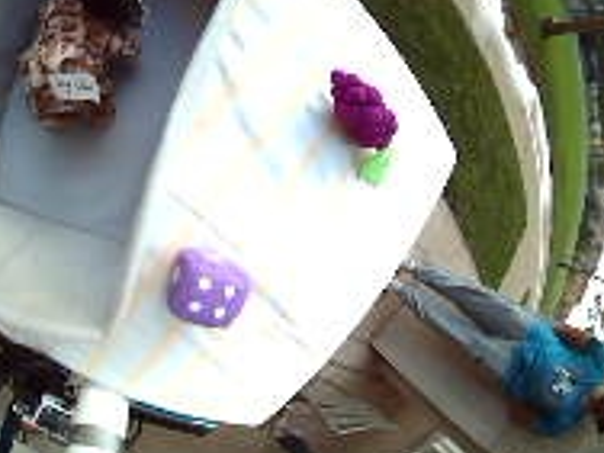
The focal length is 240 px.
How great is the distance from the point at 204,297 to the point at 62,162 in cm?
20.6

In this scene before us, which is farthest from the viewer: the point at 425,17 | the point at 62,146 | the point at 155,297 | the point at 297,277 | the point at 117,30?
the point at 425,17

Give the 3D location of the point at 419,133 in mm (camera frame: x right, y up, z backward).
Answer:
(218, 159, -398)

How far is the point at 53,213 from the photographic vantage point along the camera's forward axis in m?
0.177

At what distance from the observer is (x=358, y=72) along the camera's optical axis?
307 millimetres

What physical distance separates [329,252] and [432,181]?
0.856 ft

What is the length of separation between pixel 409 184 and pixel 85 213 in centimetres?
48.2

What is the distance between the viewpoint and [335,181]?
33.9cm

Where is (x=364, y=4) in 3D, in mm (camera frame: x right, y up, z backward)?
(411, 1217, -997)

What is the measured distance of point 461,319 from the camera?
121.9 cm

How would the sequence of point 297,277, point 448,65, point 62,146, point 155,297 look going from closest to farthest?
point 62,146 < point 155,297 < point 297,277 < point 448,65

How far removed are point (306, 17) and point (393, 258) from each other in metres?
0.422

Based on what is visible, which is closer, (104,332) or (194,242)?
(104,332)

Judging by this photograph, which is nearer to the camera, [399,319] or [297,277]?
[297,277]

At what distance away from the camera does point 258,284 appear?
32.9cm

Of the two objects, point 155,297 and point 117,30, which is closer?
point 117,30

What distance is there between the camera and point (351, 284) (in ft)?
1.355

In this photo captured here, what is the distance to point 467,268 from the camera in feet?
7.418

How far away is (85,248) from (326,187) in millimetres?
297

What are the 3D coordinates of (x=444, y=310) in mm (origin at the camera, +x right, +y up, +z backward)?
(850, -514, -1326)

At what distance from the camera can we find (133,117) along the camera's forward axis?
190 mm

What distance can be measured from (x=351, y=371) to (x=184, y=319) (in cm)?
199.1

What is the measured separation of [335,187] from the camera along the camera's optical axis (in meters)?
0.342
